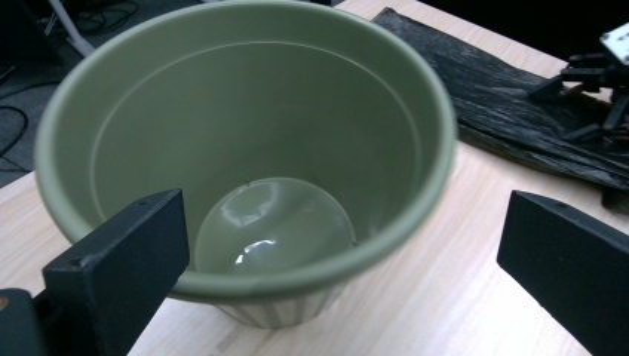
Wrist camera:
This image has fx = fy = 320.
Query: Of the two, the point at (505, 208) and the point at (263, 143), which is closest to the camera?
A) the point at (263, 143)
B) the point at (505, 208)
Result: A
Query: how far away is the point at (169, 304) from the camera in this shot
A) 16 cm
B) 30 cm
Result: B
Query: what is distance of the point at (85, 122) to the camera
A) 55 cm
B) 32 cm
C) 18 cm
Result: C
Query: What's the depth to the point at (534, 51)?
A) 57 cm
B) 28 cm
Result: A
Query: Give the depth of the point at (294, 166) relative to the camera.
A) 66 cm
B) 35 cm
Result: B
